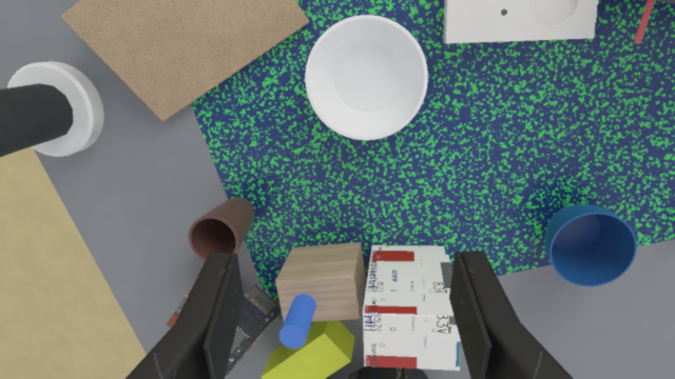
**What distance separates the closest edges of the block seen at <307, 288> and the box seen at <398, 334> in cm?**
0.8 centimeters

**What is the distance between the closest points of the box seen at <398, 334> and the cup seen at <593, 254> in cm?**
8.2 centimeters

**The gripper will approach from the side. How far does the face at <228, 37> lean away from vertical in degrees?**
70 deg

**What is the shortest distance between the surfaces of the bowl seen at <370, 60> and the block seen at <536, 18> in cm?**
2.0 centimeters

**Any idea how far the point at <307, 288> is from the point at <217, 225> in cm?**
11.6 centimeters

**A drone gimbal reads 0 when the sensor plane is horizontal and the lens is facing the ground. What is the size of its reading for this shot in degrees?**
19 deg

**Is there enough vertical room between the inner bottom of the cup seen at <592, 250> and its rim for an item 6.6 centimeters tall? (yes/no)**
no

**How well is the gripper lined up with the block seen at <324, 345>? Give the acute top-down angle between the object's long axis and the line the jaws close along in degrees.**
40 deg

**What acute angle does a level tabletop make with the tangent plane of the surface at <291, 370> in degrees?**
0 deg

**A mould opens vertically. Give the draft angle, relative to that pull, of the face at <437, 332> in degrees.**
90 deg

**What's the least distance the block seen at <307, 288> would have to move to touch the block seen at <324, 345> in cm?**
3.3 centimeters

